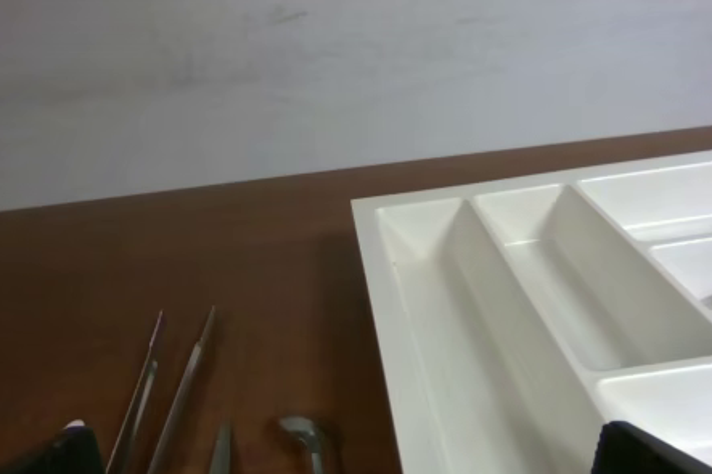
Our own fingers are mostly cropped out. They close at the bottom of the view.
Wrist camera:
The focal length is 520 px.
end effector lateral offset to the tray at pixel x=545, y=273	15 cm to the right
forward TCP travel left to the tray	29 cm
